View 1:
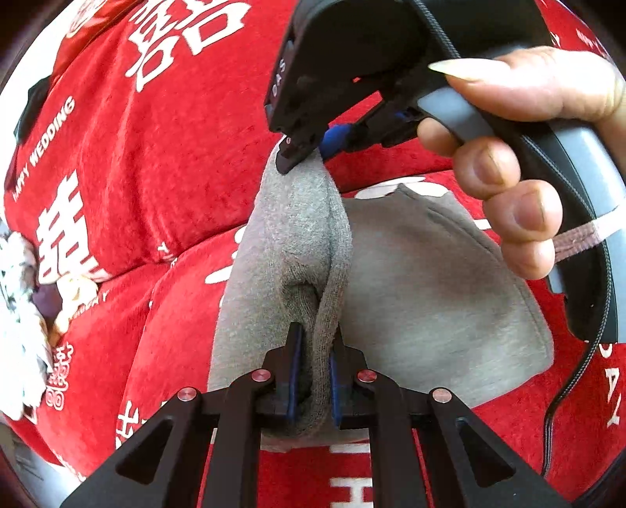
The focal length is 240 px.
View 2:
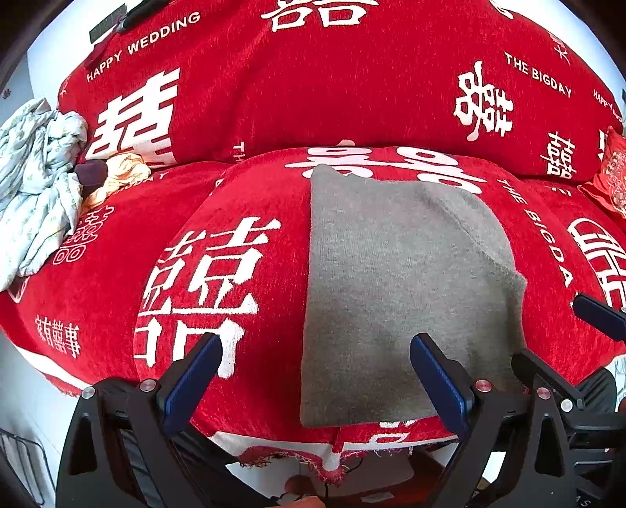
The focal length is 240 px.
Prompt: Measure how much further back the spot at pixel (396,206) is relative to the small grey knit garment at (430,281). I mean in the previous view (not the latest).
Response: approximately 9.2 centimetres

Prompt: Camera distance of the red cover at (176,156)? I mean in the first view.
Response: approximately 28.4 centimetres

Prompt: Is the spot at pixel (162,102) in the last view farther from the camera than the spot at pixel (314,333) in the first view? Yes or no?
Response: yes

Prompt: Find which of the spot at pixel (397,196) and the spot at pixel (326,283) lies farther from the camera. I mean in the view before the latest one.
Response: the spot at pixel (397,196)

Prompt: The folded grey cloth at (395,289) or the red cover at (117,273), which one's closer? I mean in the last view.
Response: the folded grey cloth

